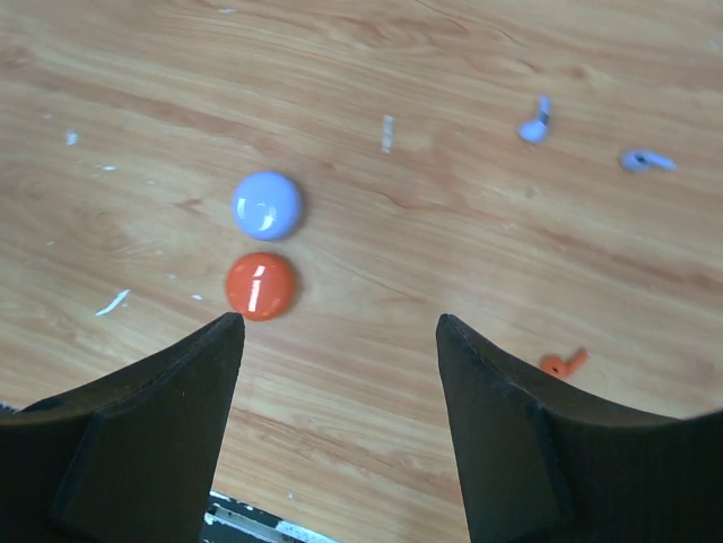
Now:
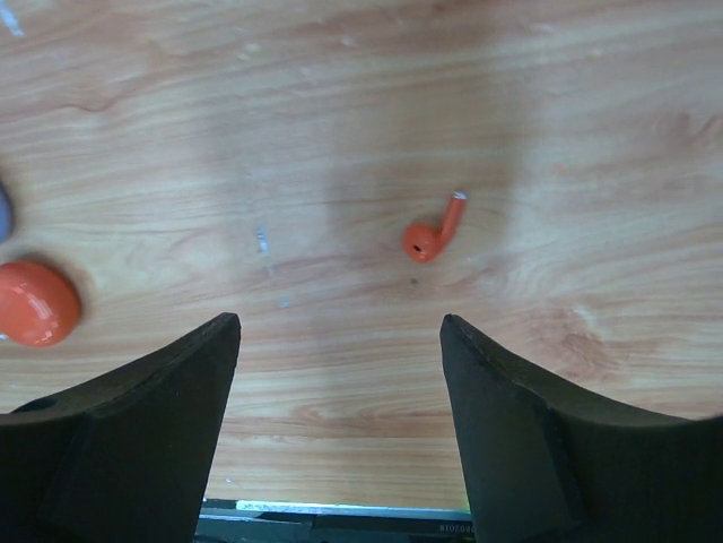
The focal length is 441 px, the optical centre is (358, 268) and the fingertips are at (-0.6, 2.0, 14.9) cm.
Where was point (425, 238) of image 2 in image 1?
[561, 366]
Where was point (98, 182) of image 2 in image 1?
[368, 240]
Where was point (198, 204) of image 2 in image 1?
[427, 284]
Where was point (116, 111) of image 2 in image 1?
[411, 212]
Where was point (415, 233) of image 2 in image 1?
[554, 361]
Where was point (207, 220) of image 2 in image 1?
[424, 295]
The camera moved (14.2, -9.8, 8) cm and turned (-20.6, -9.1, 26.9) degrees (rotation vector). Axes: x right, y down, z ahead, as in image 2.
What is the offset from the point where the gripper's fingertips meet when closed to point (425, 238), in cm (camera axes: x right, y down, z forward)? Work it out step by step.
Match in image 1: (561, 366)
Lens distortion: small
Without the rotation = (561, 366) rotated by (20.6, 9.1, -26.9) degrees = (645, 79)
Shift in x = 645 − 425 = 220 px
Pixels from centre = 645 − 358 = 287 px
Depth = (focal length × move right − pixels from centre × move ahead) ÷ shift = (441 × 14.2 − 287 × 8) ÷ 220 = (6262.2 − 2296) ÷ 220 = 3966.2 ÷ 220 = 18.0 cm
Right of the camera = (x − centre x) × depth ÷ focal length = (425 − 358) × 18.0 ÷ 441 = 2.7 cm
Down from the camera = (y − centre y) × depth ÷ focal length = (238 − 268) × 18.0 ÷ 441 = -1.2 cm
Offset = (right, down, depth) − fingertips = (2.7, -1.2, 18.0) − (-0.6, 2.0, 14.9) = (3.3, -3.2, 3.1) cm
Between the fingers? no
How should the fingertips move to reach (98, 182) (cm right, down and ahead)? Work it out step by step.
Match in image 1: (368, 240)
Lens distortion: small
Without the rotation = (368, 240) rotated by (20.6, 9.1, -26.9) degrees = (386, 55)
Shift in x = 386 − 98 = 288 px
Pixels from centre = 386 − 358 = 28 px
Depth = (focal length × move right − pixels from centre × move ahead) ÷ shift = (441 × 14.2 − 28 × 8) ÷ 288 = (6262.2 − 224) ÷ 288 = 6038.2 ÷ 288 = 21.0 cm
Right of the camera = (x − centre x) × depth ÷ focal length = (98 − 358) × 21.0 ÷ 441 = -12.4 cm
Down from the camera = (y − centre y) × depth ÷ focal length = (182 − 268) × 21.0 ÷ 441 = -4.1 cm
Offset = (right, down, depth) − fingertips = (-12.4, -4.1, 21.0) − (-0.6, 2.0, 14.9) = (-11.8, -6.1, 6.1) cm
Between the fingers? no
